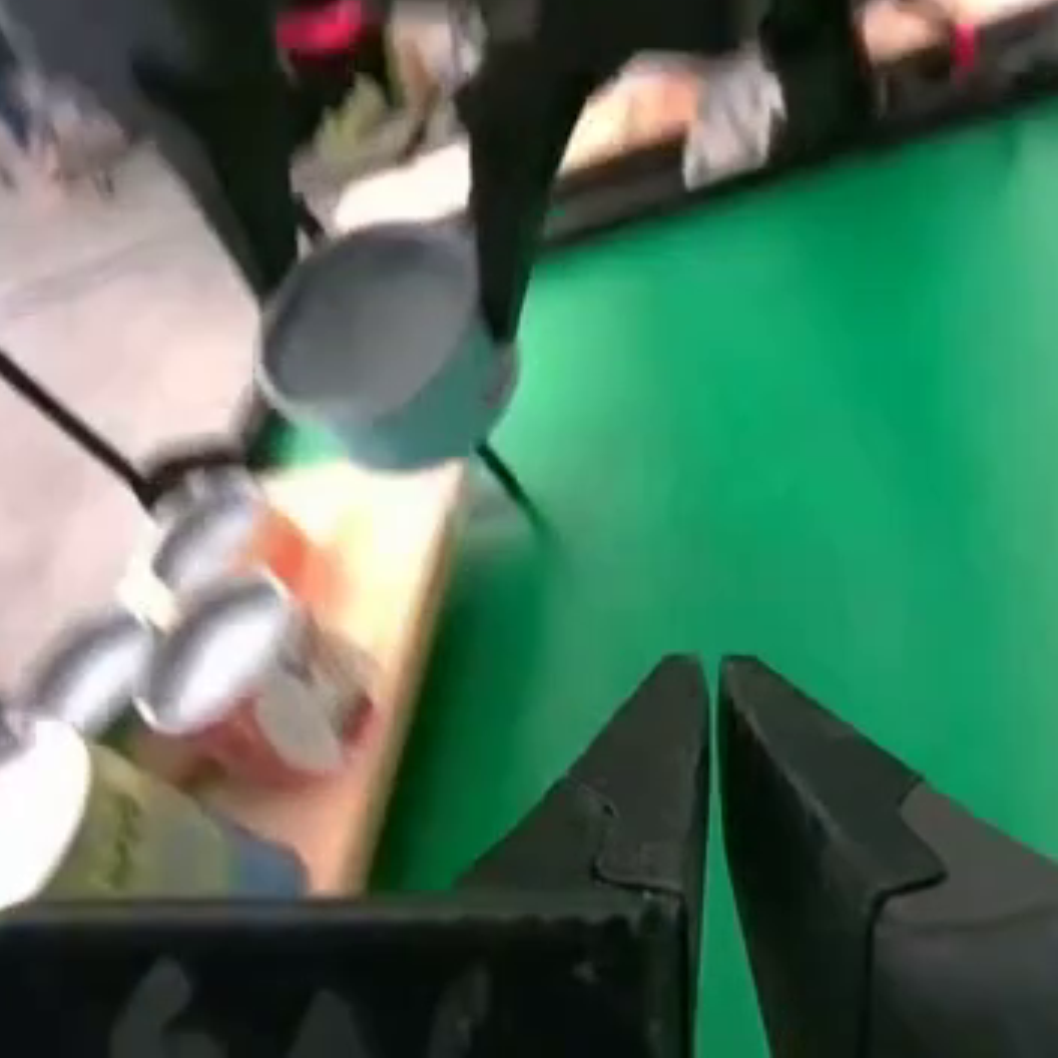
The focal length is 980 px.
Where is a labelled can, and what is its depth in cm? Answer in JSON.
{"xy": [256, 683], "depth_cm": 31.9}
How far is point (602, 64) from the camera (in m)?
0.190
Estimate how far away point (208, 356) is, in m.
2.746
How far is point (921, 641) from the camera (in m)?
0.335
